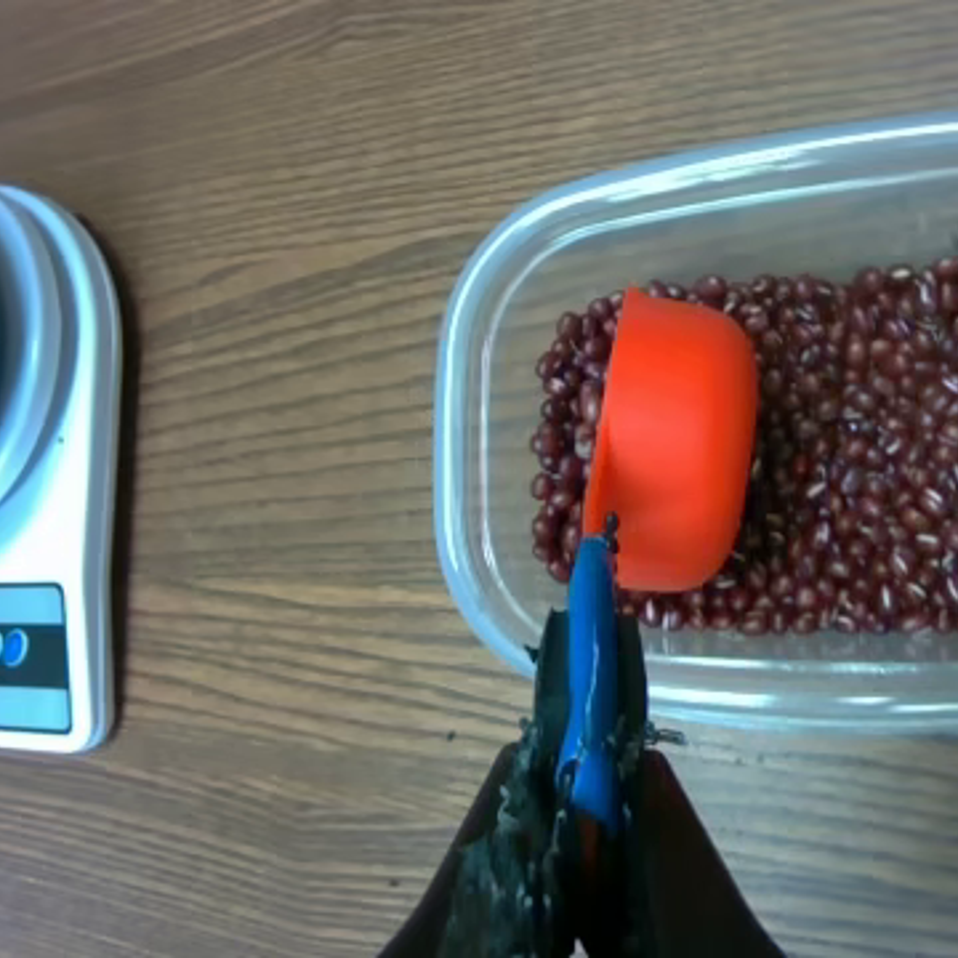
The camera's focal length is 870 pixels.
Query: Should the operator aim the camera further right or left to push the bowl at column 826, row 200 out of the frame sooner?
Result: left
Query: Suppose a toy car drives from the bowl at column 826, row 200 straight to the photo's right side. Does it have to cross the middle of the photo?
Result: no
